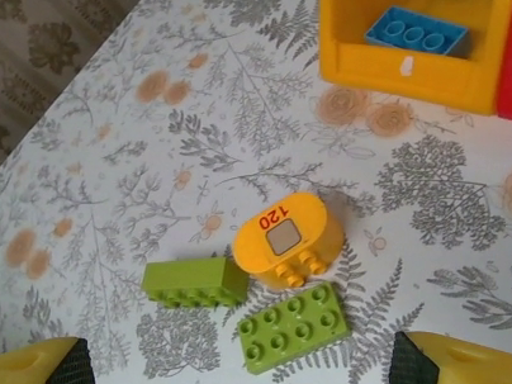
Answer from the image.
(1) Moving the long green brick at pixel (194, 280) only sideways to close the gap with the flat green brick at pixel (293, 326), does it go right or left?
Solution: right
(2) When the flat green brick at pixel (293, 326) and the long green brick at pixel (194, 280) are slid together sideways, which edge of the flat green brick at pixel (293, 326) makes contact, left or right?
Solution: left
